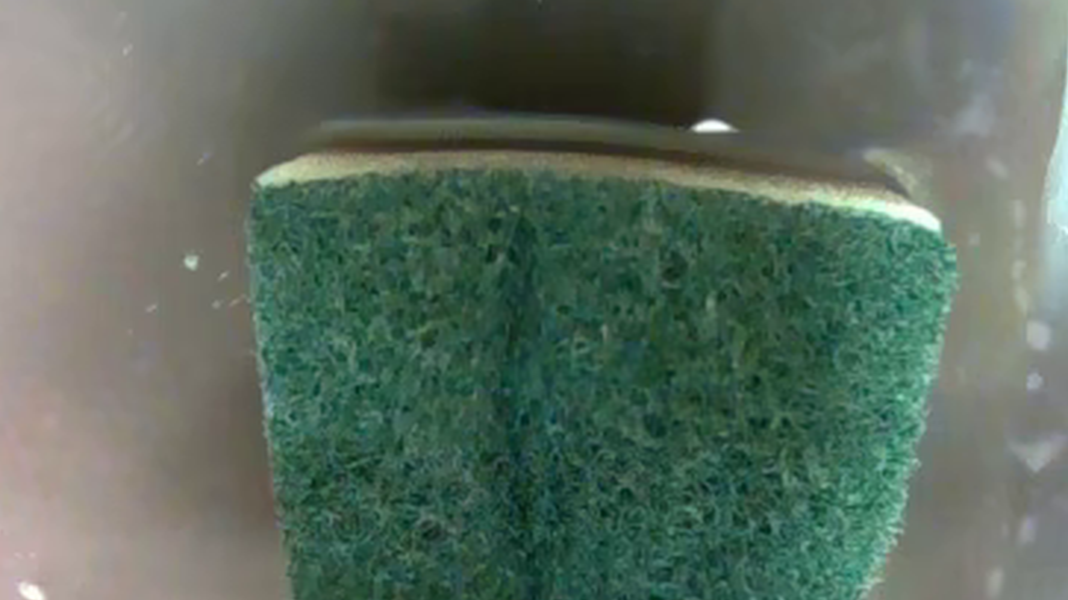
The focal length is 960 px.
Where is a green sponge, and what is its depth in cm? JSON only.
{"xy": [598, 348], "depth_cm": 7.5}
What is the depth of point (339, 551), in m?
0.078
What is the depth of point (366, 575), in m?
0.078
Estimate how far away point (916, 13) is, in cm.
9.6
